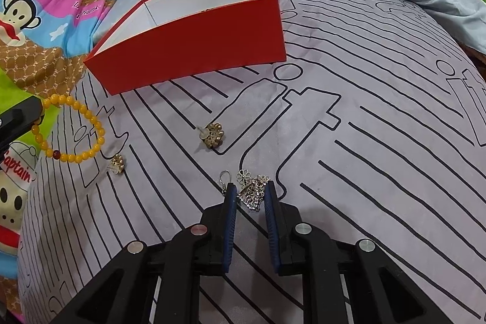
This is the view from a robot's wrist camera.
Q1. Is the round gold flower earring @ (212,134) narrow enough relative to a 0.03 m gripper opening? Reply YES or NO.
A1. YES

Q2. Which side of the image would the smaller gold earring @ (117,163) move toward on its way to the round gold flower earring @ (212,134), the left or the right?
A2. right

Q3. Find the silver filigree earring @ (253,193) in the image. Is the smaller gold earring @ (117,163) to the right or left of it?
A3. left

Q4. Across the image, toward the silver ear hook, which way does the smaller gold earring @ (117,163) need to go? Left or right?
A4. right

